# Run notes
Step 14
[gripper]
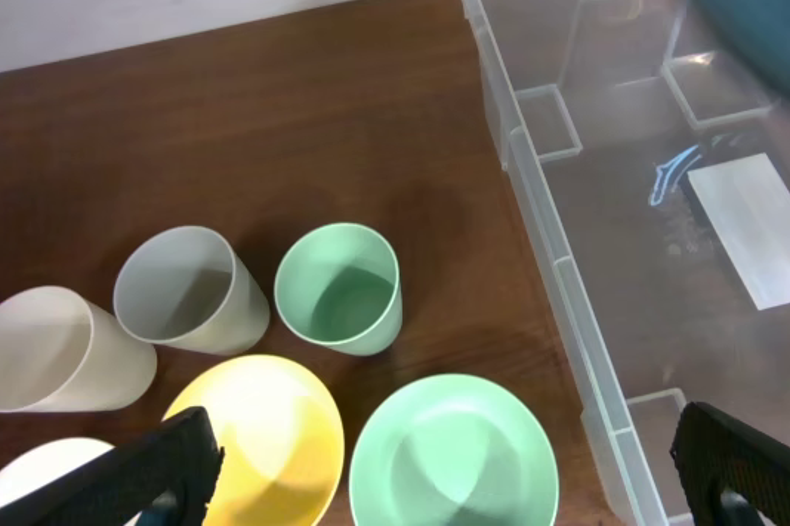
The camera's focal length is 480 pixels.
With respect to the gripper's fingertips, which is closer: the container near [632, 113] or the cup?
cup
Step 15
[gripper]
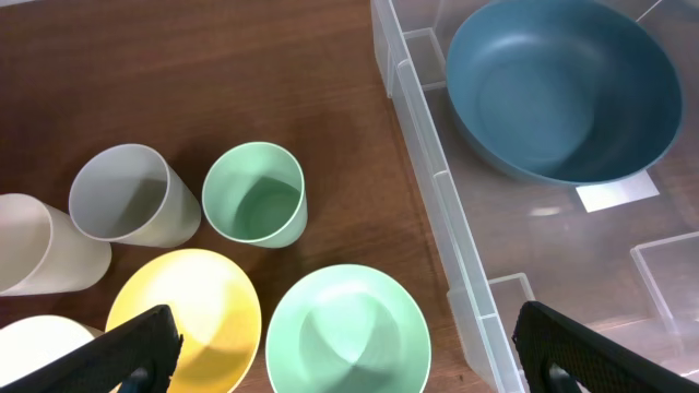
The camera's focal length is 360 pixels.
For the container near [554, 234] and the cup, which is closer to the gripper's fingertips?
cup
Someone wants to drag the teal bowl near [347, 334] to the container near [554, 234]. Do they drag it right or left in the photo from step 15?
right
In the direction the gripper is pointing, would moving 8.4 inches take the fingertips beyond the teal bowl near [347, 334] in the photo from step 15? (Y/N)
Y
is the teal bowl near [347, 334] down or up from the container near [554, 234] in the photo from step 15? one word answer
down
